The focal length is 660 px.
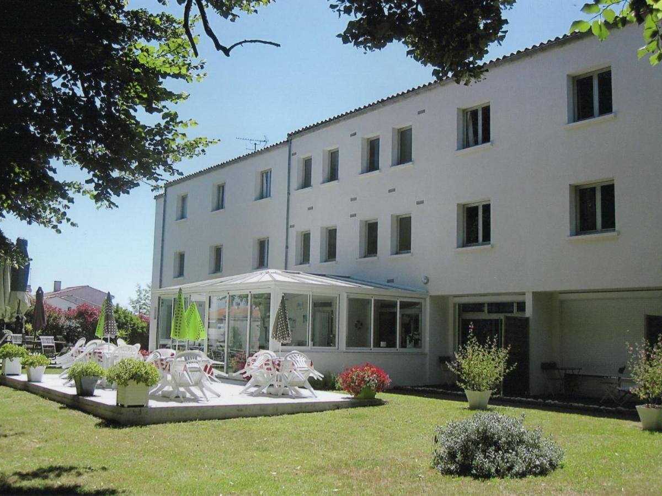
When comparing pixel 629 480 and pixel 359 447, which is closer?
pixel 629 480

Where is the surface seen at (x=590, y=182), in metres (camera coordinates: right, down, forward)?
(6.07, -1.55, 15.41)

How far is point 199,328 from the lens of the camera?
1612cm

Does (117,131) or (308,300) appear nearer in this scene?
(117,131)

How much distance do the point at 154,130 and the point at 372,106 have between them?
14018mm

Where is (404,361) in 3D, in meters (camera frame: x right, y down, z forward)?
(2.07, 3.21, 18.66)

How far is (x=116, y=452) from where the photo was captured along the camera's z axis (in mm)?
8158

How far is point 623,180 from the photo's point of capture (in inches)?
580

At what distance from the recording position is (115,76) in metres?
7.16

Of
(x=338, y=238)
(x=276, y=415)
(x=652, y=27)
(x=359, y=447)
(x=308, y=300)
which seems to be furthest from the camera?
(x=338, y=238)

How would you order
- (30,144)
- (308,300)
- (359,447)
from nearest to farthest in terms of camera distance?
(30,144)
(359,447)
(308,300)

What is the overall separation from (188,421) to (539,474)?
590cm

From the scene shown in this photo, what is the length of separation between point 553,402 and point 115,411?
9.26 metres

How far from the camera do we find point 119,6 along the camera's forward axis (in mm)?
8165

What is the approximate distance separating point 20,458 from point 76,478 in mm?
1335

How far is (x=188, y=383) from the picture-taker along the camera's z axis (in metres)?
12.0

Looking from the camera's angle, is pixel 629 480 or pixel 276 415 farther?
pixel 276 415

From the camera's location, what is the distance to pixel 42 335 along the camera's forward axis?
31120 mm

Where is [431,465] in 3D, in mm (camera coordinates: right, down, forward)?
(1164, 2536, 7662)

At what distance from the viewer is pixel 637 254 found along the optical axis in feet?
46.9

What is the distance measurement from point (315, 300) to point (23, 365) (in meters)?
7.22

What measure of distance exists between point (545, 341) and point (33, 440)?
478 inches

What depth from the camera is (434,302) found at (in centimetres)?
1904
